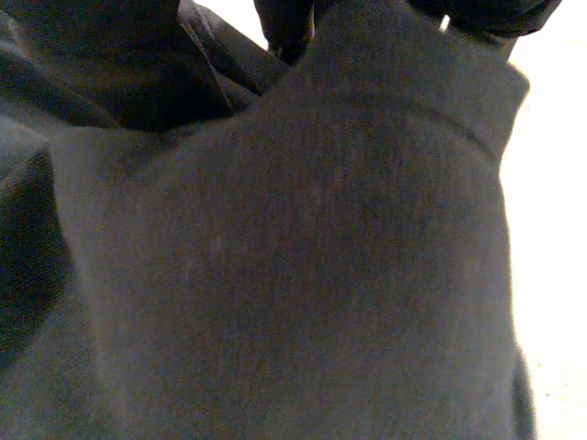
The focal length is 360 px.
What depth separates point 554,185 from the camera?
0.484 meters

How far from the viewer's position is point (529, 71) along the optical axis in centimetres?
49.1

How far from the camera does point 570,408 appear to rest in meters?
0.472

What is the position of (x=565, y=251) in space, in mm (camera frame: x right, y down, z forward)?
(369, 46, 480)

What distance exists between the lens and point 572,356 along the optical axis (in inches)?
18.67

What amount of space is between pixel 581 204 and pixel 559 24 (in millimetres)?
249

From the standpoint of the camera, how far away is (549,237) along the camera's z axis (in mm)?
481

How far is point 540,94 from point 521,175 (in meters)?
0.114

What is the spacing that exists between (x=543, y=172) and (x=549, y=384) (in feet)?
0.928

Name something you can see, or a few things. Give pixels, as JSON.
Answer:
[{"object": "dark cloth", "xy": [276, 276]}]

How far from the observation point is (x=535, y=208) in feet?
1.589

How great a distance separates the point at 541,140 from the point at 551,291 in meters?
0.205

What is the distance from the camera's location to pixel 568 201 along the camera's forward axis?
1.580ft

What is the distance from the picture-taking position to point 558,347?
1.561 feet

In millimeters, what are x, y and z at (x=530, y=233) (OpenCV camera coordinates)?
(324, 22, 484)
